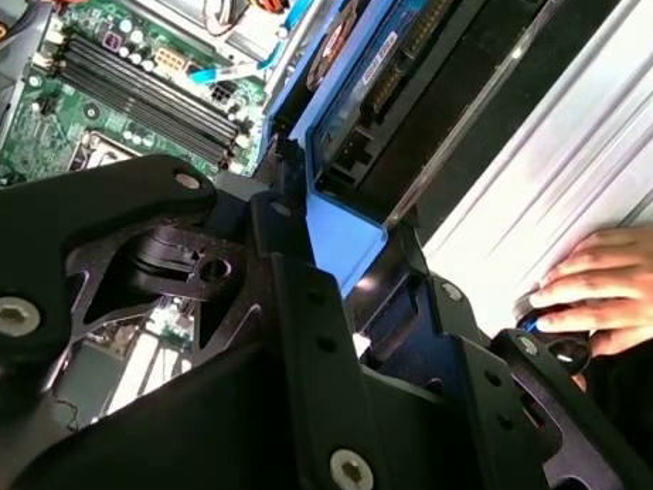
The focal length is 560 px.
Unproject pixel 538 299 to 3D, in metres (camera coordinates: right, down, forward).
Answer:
(0.180, 0.046, 0.483)

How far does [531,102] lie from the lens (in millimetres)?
243

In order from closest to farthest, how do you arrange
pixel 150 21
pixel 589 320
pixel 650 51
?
pixel 150 21 < pixel 650 51 < pixel 589 320

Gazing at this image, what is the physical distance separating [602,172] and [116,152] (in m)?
0.378

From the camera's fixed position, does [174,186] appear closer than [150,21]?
Yes

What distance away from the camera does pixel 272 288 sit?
89 millimetres

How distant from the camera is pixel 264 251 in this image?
100 mm

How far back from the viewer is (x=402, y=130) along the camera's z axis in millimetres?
140

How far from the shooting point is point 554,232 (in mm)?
475

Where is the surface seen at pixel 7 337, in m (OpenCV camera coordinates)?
(-0.036, 0.010, 0.062)

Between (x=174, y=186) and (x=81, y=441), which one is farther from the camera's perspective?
(x=174, y=186)

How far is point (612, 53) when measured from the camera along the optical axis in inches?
15.90

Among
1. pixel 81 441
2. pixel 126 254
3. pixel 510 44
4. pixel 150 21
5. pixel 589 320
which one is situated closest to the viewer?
pixel 81 441

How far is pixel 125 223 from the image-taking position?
0.291ft

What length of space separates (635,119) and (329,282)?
0.418 metres

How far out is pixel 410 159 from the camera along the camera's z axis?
5.61 inches

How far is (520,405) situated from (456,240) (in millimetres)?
394

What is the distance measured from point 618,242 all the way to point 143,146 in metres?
0.381

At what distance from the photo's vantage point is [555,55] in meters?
0.235

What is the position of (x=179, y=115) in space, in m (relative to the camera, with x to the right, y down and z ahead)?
(-0.107, -0.094, 0.401)

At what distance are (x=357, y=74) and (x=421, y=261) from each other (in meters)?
0.055

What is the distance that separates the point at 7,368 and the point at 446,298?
8.6 centimetres

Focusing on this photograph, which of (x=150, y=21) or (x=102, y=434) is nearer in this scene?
(x=102, y=434)
